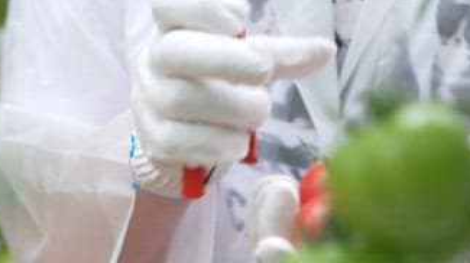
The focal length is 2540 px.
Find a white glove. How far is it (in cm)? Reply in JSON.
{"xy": [206, 83], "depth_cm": 159.3}
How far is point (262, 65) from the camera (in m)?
1.511
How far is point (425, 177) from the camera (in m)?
0.864
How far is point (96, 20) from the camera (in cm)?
197.8
